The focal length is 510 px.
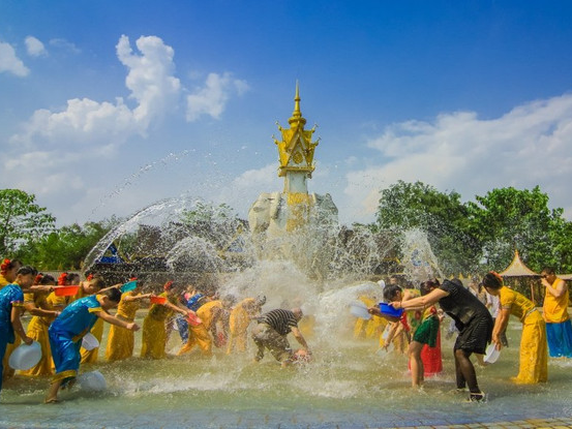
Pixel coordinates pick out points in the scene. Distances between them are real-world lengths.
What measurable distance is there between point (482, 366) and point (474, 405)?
3317mm

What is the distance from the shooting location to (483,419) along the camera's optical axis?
5233 mm

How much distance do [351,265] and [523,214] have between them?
2670 centimetres

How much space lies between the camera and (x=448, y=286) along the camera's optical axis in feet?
21.6

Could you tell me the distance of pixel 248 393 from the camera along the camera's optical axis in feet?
21.9

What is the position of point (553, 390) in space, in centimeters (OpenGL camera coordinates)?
(357, -235, -675)

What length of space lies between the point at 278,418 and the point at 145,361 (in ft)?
17.1

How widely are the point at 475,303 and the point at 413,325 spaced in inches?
117

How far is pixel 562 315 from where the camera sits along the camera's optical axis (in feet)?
30.1

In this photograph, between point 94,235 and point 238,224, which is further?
point 94,235

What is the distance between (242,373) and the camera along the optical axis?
8192mm

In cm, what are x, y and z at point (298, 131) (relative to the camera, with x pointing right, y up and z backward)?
(58, 383, -2365)

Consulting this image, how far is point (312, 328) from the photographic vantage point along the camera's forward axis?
14403 mm

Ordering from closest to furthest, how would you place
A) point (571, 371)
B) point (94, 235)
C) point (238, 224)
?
point (571, 371)
point (238, 224)
point (94, 235)

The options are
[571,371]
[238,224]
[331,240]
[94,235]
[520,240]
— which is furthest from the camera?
[94,235]

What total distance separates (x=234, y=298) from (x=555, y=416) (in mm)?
8276

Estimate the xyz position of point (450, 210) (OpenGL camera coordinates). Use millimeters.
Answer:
(15494, 385, -47878)

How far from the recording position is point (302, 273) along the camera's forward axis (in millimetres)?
18414

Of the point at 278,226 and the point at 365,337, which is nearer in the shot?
the point at 365,337

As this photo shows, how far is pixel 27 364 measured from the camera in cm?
652

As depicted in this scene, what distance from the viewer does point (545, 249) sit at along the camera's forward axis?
40510mm

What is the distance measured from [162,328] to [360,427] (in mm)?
6104
